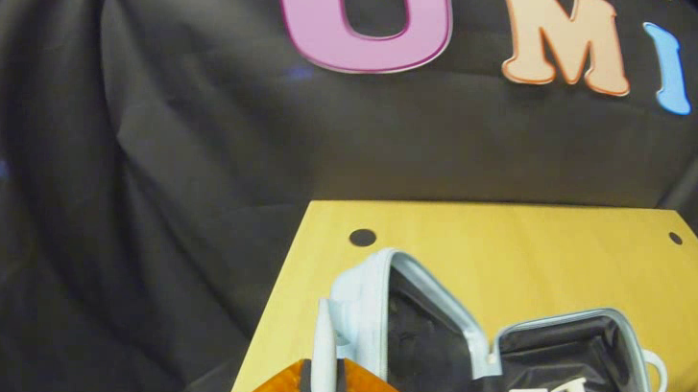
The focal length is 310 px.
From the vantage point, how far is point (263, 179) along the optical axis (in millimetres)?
679

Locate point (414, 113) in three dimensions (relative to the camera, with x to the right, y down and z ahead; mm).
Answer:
(123, -178, 551)

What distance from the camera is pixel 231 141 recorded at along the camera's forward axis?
61.5 centimetres

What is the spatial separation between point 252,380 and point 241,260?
0.50 m

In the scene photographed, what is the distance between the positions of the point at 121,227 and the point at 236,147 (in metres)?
0.34

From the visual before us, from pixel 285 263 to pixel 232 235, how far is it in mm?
267

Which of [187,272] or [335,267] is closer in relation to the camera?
[335,267]

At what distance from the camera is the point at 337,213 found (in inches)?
27.30

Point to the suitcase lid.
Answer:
(360,299)

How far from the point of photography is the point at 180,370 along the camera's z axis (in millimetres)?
668

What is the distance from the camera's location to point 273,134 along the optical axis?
0.60 m

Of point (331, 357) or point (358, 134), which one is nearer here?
point (331, 357)

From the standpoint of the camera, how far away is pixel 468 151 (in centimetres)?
59.2

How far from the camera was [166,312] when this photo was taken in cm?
65.8

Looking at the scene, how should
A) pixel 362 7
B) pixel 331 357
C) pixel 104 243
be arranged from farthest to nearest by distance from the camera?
pixel 104 243 → pixel 362 7 → pixel 331 357

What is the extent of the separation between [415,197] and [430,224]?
9.0cm

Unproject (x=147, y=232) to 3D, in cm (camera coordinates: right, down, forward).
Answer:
(-48.4, 8.4, 62.1)

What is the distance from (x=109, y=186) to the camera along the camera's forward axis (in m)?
0.52
